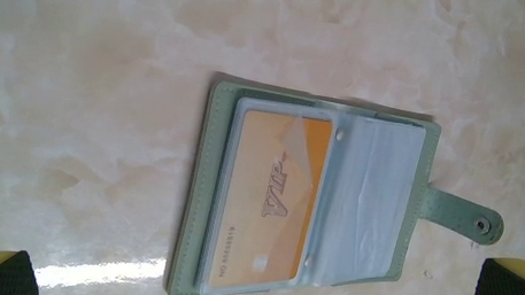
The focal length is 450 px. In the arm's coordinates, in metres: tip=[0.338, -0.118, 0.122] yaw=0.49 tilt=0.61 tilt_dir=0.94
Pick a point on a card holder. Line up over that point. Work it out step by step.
Card holder: pixel (197, 214)
Where the gripper would land: (113, 150)
Gap right in the picture ≈ 0.036 m
Gap up in the picture ≈ -0.035 m
Picture right, in the arm's axes = (cos(yaw), sin(yaw)) = (cos(0.49), sin(0.49)) = (0.882, 0.471)
Picture up, in the arm's axes = (-sin(yaw), cos(yaw)) = (-0.471, 0.882)
Move = gap right × picture right + gap up × picture up = 0.036 × (0.882, 0.471) + (-0.035) × (-0.471, 0.882) = (0.048, -0.014) m
Goal = tip + move = (0.338, -0.118) + (0.048, -0.014) = (0.386, -0.132) m
Distance to move = √(0.048² + (-0.014)²) = 0.050 m
Lined up already (within 0.02 m)? 0.050 ≥ 0.02, so no
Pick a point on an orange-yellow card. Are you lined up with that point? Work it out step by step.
Orange-yellow card: pixel (277, 199)
Where the gripper would land: (113, 150)
Gap right in the picture ≈ 0.075 m
Gap up in the picture ≈ -0.033 m
Picture right, in the arm's axes = (cos(yaw), sin(yaw)) = (cos(0.49), sin(0.49)) = (0.882, 0.471)
Picture up, in the arm's axes = (-sin(yaw), cos(yaw)) = (-0.471, 0.882)
Move = gap right × picture right + gap up × picture up = 0.075 × (0.882, 0.471) + (-0.033) × (-0.471, 0.882) = (0.082, 0.006) m
Goal = tip + move = (0.338, -0.118) + (0.082, 0.006) = (0.420, -0.112) m
Distance to move = √(0.082² + 0.006²) = 0.082 m
Lined up (within 0.02 m)? 0.082 ≥ 0.02, so no
